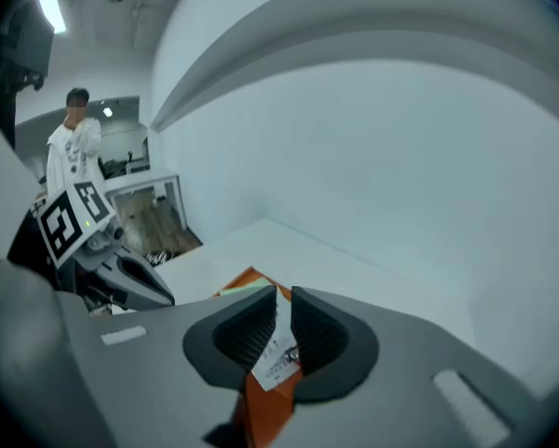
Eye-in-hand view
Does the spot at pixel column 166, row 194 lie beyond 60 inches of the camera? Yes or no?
yes
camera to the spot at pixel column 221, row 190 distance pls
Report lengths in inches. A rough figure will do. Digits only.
36
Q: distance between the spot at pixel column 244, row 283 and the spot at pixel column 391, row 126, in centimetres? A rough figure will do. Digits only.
48
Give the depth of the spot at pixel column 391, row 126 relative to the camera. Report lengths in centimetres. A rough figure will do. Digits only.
26
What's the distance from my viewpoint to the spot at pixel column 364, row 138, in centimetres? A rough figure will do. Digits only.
32
